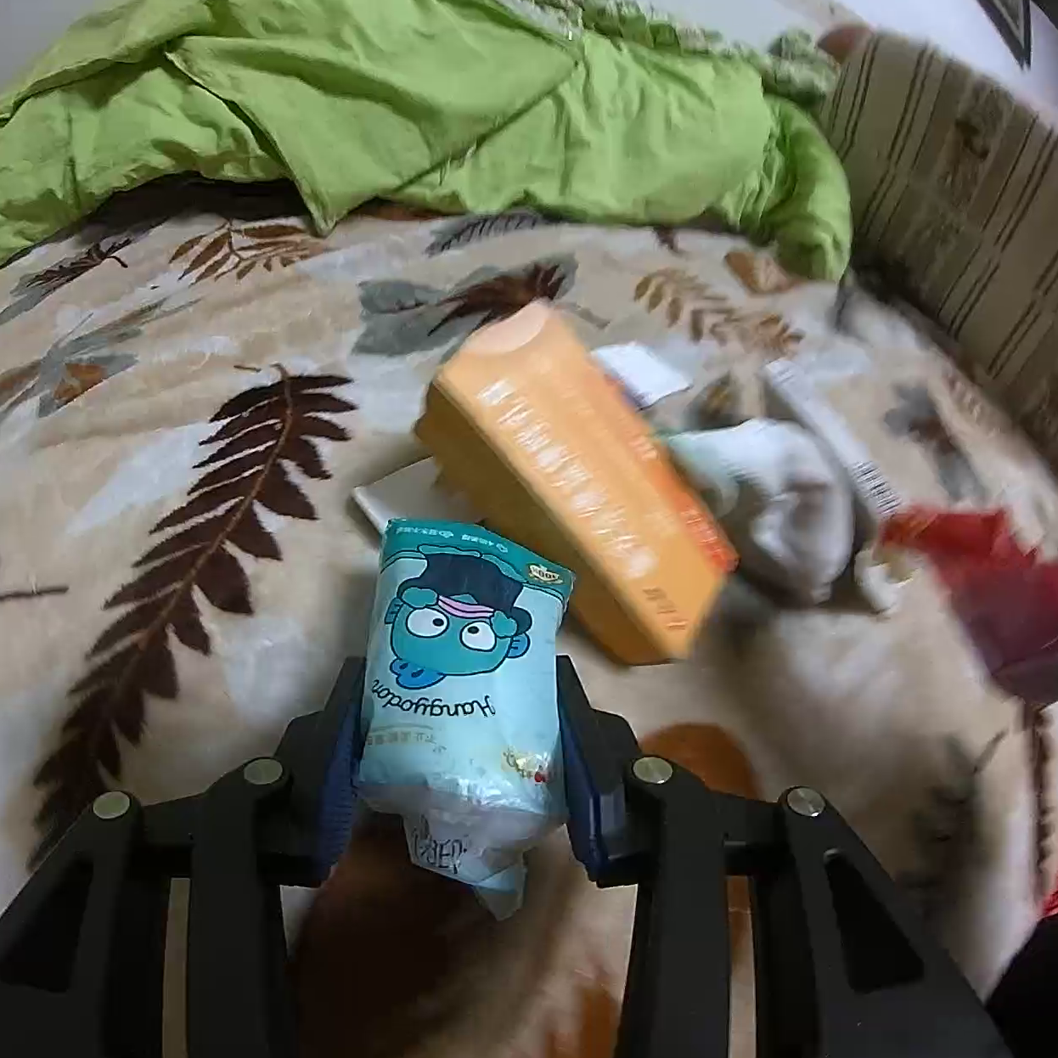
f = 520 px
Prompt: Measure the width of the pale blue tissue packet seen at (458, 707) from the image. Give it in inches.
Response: 1.5

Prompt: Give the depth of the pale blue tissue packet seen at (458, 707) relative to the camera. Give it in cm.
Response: 9.1

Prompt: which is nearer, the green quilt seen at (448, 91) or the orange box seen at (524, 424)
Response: orange box

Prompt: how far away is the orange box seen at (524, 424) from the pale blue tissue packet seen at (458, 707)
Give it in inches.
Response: 3.0

